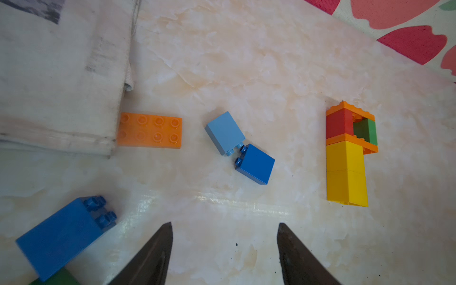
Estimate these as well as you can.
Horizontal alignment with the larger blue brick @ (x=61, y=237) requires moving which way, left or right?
left
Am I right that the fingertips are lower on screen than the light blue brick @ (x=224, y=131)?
yes
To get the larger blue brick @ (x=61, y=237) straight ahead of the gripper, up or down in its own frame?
down
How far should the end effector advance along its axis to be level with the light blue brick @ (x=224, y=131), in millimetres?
109
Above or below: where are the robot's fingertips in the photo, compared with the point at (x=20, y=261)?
above
